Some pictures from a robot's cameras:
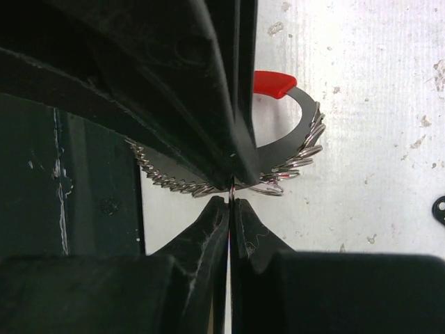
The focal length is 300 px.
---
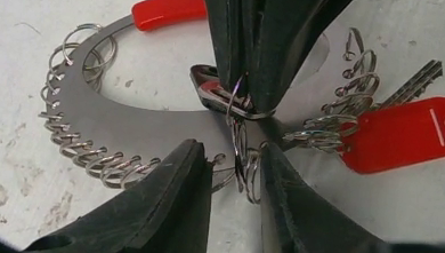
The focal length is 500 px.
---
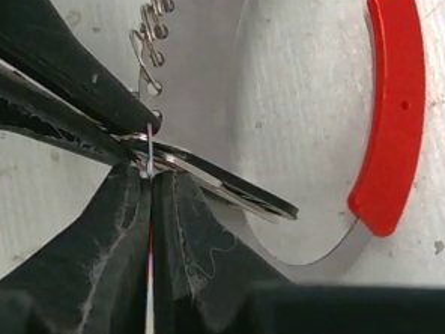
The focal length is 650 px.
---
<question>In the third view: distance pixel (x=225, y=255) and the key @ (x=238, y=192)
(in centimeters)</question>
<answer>10.7 cm</answer>
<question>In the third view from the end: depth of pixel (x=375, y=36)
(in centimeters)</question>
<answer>21.1 cm</answer>
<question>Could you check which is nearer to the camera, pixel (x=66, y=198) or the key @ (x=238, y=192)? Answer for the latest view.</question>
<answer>the key @ (x=238, y=192)</answer>
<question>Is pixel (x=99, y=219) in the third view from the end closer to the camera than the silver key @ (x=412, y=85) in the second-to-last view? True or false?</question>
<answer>false</answer>
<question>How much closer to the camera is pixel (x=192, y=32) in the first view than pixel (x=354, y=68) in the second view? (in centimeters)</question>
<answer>13.2 cm</answer>
